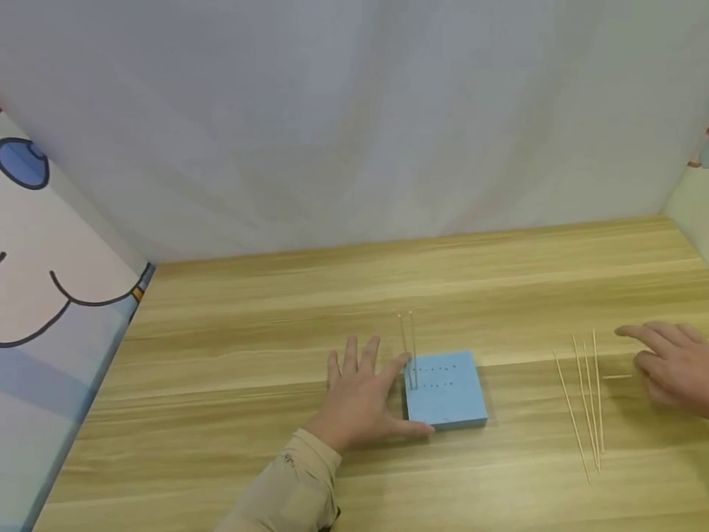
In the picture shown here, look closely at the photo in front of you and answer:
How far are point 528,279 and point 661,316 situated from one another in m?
0.208

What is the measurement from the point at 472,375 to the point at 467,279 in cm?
19.6

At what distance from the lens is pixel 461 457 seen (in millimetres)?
458

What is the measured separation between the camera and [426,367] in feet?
1.652

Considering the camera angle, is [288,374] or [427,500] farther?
[288,374]

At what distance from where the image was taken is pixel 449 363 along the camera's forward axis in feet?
1.647

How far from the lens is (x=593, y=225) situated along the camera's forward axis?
66.3cm

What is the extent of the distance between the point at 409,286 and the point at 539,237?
0.264 meters

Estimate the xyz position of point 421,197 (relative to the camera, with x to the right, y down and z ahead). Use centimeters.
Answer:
(12.4, -13.9, 68.0)

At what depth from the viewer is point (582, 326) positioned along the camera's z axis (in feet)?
1.789

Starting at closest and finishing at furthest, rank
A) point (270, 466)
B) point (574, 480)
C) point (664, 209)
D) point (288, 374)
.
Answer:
point (270, 466)
point (574, 480)
point (288, 374)
point (664, 209)

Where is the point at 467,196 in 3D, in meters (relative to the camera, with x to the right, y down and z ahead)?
(0.207, -0.141, 0.668)

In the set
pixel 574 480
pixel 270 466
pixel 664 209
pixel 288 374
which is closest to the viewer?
pixel 270 466

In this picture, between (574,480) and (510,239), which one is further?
(510,239)

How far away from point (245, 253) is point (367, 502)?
0.512 meters

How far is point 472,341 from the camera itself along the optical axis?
562 mm

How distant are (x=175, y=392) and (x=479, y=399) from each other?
44.2 cm

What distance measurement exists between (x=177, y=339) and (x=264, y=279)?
0.560ft

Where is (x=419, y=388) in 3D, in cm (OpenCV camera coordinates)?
(8.7, 17.8, 48.8)

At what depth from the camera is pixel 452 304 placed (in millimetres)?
602

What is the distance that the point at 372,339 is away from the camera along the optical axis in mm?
544

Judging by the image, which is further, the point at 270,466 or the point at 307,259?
the point at 307,259

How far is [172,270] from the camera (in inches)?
30.21
